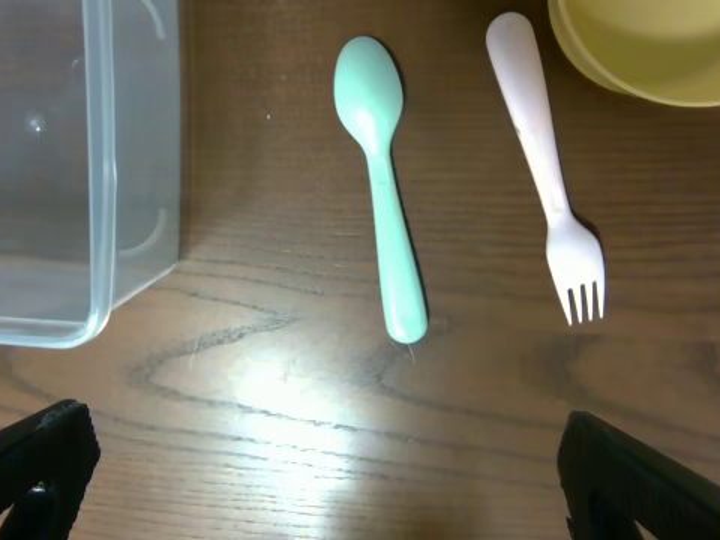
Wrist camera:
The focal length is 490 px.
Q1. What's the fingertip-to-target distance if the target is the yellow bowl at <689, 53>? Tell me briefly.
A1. 25.5cm away.

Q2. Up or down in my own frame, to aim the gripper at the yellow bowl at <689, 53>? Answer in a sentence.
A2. Move the gripper up.

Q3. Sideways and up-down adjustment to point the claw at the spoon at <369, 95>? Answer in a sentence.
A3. You'd go 2.4cm right and 4.9cm up.

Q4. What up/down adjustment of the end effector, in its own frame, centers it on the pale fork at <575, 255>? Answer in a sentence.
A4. Shift 2.3cm down.

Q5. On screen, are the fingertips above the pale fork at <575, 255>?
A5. No.

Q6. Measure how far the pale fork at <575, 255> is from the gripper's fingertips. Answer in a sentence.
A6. Distance is 19.8cm.

